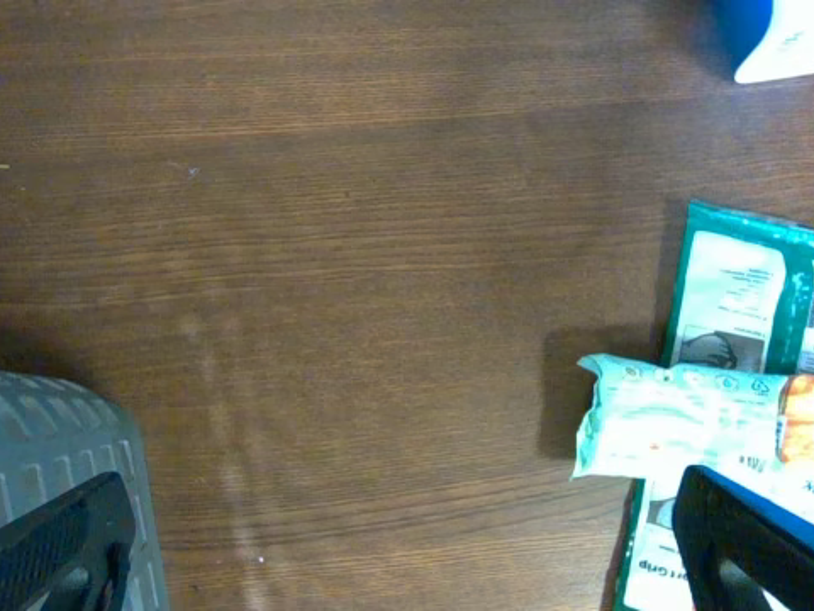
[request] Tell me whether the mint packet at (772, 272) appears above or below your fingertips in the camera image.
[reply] above
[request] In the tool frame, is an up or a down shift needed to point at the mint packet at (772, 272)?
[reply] down
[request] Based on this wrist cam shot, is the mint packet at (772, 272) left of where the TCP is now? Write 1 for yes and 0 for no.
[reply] 0
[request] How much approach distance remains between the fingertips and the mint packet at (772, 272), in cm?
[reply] 26.0 cm
